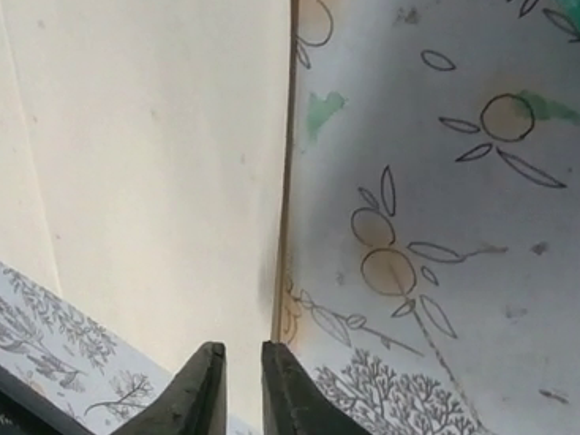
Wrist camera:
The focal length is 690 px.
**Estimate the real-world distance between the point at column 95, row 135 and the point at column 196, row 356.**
7.8 centimetres.

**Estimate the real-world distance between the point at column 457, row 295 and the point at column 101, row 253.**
11.5 centimetres.

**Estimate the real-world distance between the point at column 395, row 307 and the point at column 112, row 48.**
8.8 centimetres.

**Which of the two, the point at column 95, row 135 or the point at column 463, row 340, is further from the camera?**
The point at column 95, row 135.

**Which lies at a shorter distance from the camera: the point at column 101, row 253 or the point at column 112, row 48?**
The point at column 112, row 48.

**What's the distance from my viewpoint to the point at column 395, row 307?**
14.4 centimetres.

